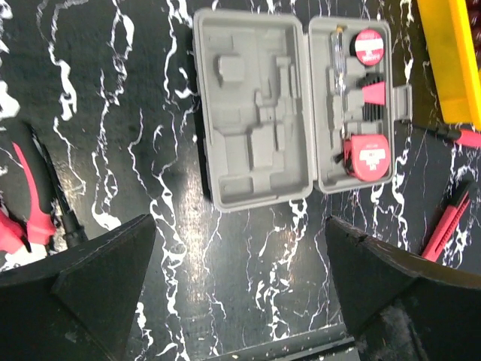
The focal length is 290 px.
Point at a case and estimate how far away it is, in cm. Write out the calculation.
Location: (271, 104)
Endpoints: (296, 18), (315, 186)
Apparent size = √((315 - 296)² + (186 - 18)²) = 169 px
Actual size ≈ 19.0 cm
Depth = focal length × actual size / apparent size = 290 × 19.0 / 169 = 32.6 cm
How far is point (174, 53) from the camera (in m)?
0.299
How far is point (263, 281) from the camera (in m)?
0.362
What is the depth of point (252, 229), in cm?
35.0
